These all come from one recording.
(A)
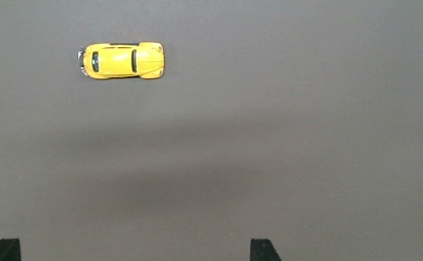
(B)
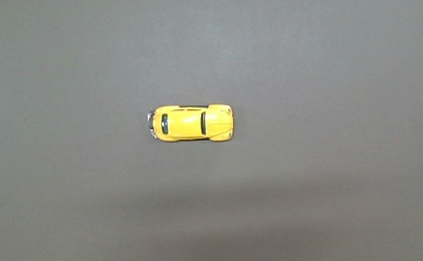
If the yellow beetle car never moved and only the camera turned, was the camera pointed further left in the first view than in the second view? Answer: No
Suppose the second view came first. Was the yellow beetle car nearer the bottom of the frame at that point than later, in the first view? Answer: Yes
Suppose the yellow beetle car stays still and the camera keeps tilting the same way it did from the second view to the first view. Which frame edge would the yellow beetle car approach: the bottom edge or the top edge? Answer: The top edge
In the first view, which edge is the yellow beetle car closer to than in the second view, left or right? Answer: Left
